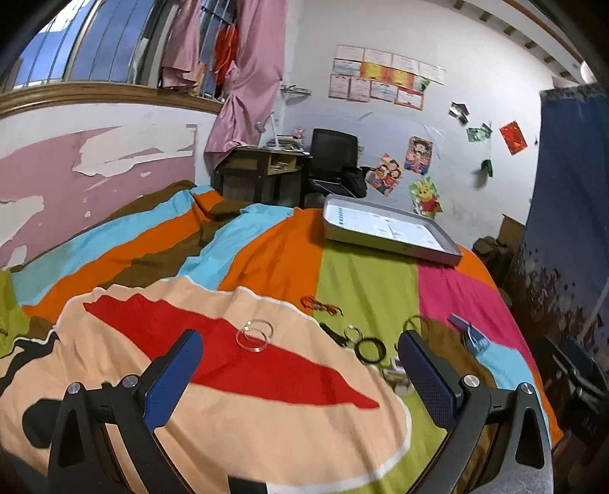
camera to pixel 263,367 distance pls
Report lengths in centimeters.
27.5

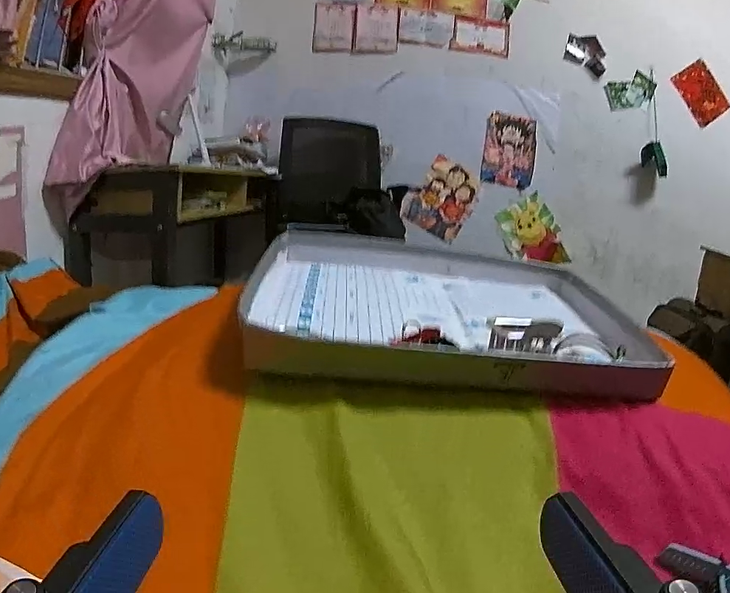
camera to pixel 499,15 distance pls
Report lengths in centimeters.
187.2

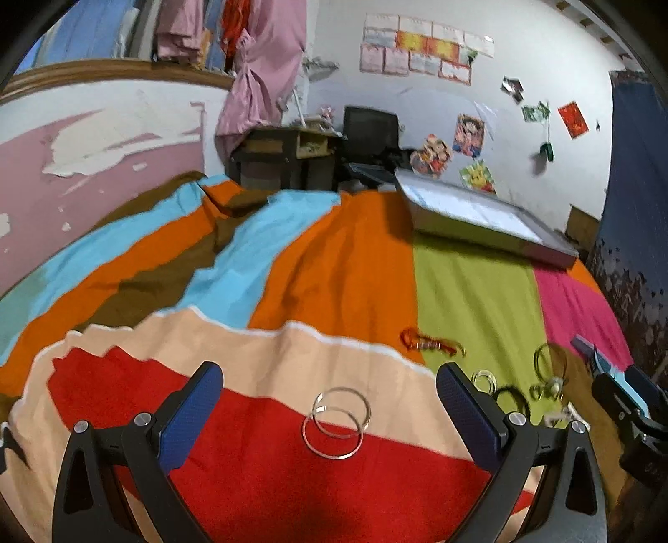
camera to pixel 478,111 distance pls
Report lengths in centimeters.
146.5

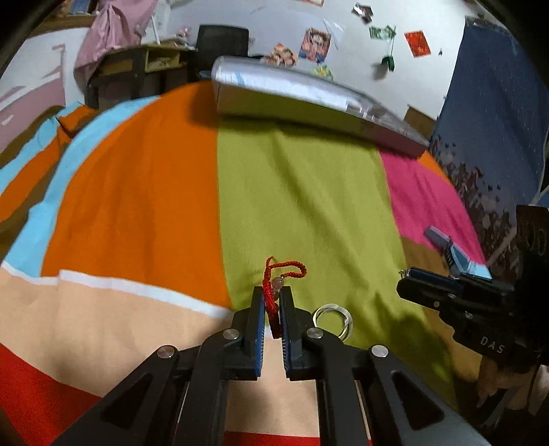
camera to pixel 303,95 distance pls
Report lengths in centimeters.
28.3

